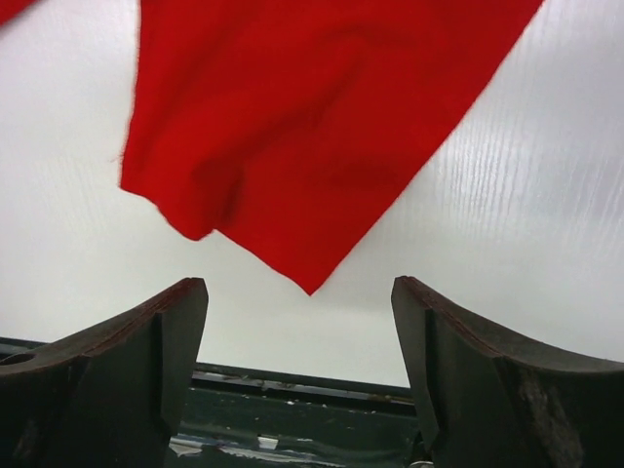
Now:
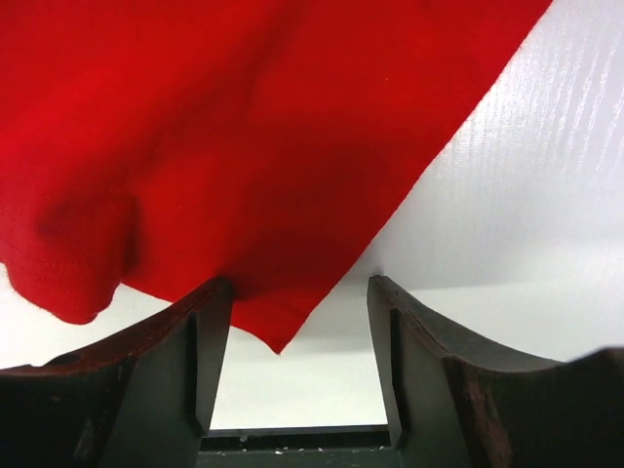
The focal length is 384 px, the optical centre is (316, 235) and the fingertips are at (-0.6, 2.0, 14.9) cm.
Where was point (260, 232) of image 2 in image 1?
[312, 201]
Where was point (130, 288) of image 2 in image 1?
[219, 232]
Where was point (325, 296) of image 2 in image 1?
[348, 256]
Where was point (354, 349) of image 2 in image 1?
[365, 308]
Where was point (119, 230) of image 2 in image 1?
[228, 186]
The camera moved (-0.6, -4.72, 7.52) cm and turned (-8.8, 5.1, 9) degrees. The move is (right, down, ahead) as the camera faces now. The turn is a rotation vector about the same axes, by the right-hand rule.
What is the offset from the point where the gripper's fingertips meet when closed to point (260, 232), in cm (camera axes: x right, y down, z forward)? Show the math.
In image 1: (312, 201)
Lens distortion: small
Corrected for the turn = (312, 201) rotated by (8.8, -5.1, -9) degrees = (267, 144)
Shift in y = 144 - 232 = -88 px
Pixels from centre = 144 - 235 = -91 px
Depth = (focal length * move down - pixels from centre * move ahead) / shift = (384 * (-4.72) - (-91) * 7.52) / (-88) = (-1812.48 - (-684.32)) / (-88) = -1128.16 / (-88) = 12.8 cm
Right of the camera = (x - centre x) * depth / focal length = (260 - 316) * 12.8 / 384 = -1.9 cm
Down from the camera = (y - centre y) * depth / focal length = (232 - 235) * 12.8 / 384 = -0.1 cm
Offset = (right, down, depth) - fingertips = (-1.9, -0.1, 12.8) - (-0.6, 2.0, 14.9) = (-1.3, -2.1, -2.1) cm
Between the fingers? no
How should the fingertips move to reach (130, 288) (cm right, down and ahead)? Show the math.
In image 1: (219, 232)
Lens distortion: small
Corrected for the turn = (219, 232) rotated by (8.8, -5.1, -9) degrees = (177, 190)
Shift in y = 190 - 288 = -98 px
Pixels from centre = 190 - 235 = -45 px
Depth = (focal length * move down - pixels from centre * move ahead) / shift = (384 * (-4.72) - (-45) * 7.52) / (-98) = (-1812.48 - (-338.4)) / (-98) = -1474.08 / (-98) = 15.0 cm
Right of the camera = (x - centre x) * depth / focal length = (130 - 316) * 15.0 / 384 = -7.3 cm
Down from the camera = (y - centre y) * depth / focal length = (288 - 235) * 15.0 / 384 = 2.1 cm
Offset = (right, down, depth) - fingertips = (-7.3, 2.1, 15.0) - (-0.6, 2.0, 14.9) = (-6.7, 0.1, 0.1) cm
Between the fingers? no
